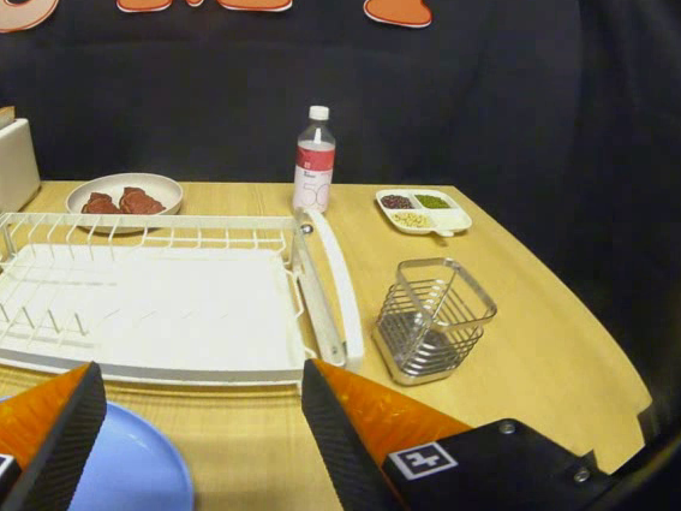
Locate a dish rack and estimate the distance from the camera (m). Format: JSON
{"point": [131, 308], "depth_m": 0.361}
At what distance from the camera does the point at <236, 438> appear? Answer in m. Format: JSON
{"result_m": 0.262}
Find the depth of the point at <219, 205>. Answer in m. Format: JSON
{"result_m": 0.631}
